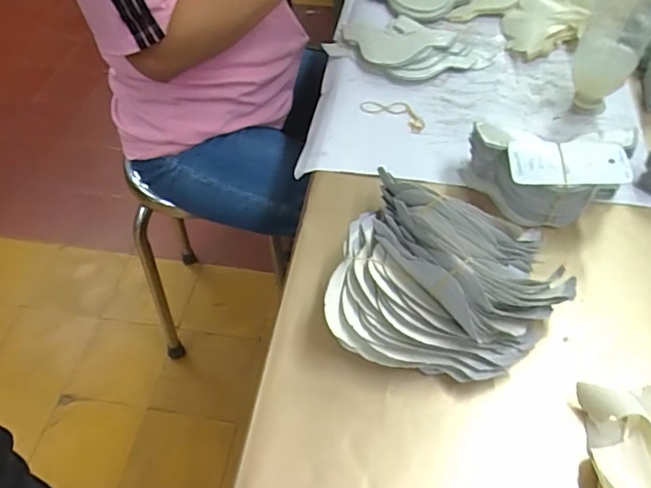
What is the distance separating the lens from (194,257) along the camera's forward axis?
133.5 cm

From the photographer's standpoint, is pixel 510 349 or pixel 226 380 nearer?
pixel 510 349

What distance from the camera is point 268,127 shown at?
823mm

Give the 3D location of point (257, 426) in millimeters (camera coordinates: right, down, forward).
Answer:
(-52, 140, 423)

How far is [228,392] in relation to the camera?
3.787 feet

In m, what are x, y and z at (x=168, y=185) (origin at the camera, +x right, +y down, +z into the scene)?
(-0.230, -0.085, 0.805)

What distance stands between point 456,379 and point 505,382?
4.2 cm

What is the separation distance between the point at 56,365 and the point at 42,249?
321 mm

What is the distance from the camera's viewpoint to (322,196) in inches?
22.45

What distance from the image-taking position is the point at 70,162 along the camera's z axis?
1.542 metres

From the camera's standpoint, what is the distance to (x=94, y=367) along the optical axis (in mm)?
1206

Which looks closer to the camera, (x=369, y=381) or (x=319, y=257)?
(x=369, y=381)

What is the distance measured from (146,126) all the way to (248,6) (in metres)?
0.233

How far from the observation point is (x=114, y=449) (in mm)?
1092

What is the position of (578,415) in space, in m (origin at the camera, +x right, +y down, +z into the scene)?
(0.192, 0.131, 0.418)

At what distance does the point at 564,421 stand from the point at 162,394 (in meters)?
0.927

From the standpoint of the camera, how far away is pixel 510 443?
40.8 centimetres

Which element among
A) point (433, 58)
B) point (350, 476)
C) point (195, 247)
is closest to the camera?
point (350, 476)

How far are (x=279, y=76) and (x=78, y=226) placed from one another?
101.7 cm

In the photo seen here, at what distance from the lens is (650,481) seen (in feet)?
1.213

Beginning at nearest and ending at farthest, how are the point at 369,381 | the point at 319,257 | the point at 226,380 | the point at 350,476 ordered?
the point at 350,476 < the point at 369,381 < the point at 319,257 < the point at 226,380

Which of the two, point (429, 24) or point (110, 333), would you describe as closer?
point (429, 24)

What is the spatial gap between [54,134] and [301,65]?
43.26 inches
